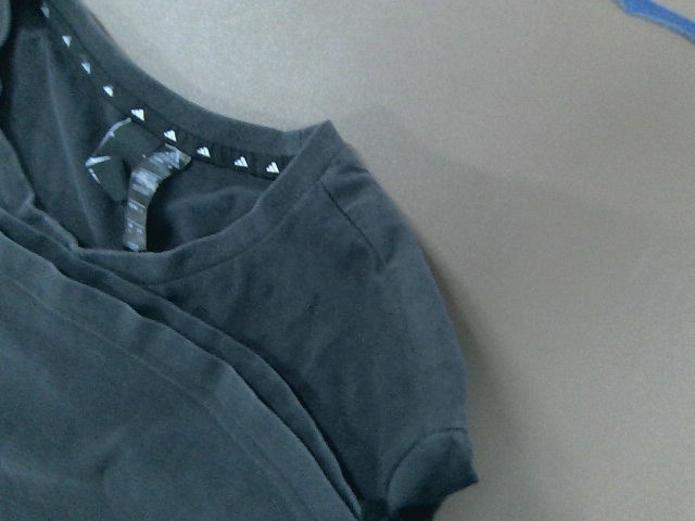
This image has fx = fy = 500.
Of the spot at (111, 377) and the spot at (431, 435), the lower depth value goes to the spot at (431, 435).
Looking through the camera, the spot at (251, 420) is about nine inches away.
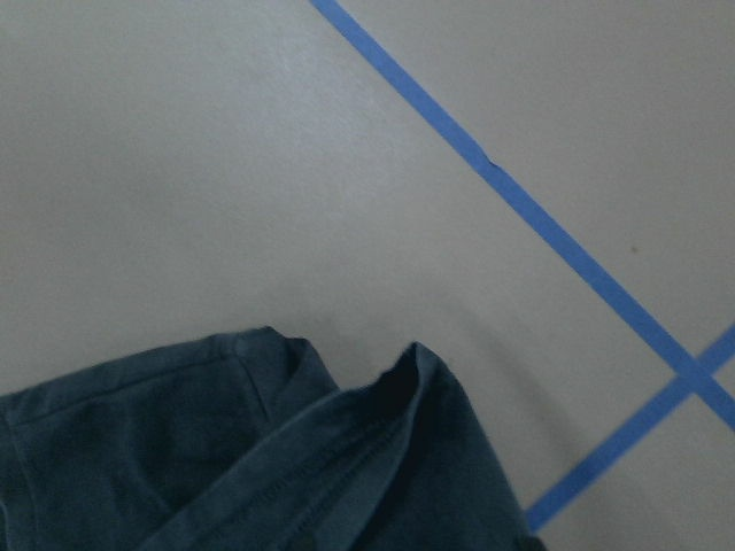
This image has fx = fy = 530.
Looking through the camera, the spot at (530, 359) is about nine inches away.
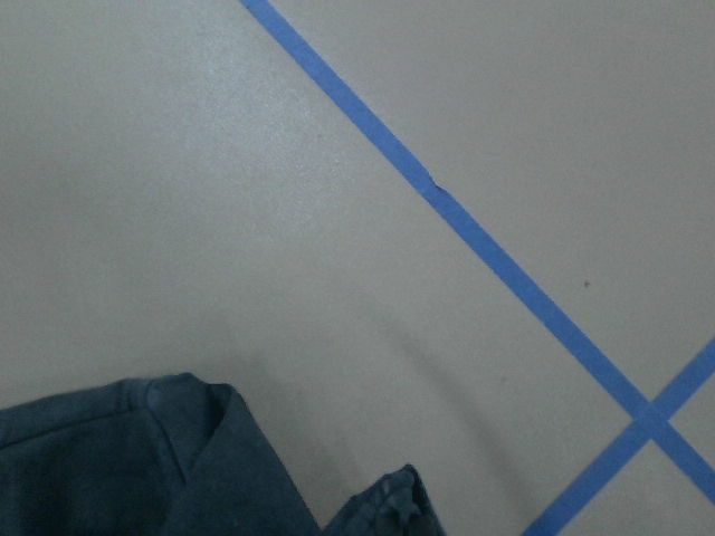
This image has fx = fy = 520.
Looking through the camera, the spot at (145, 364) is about eight inches away.
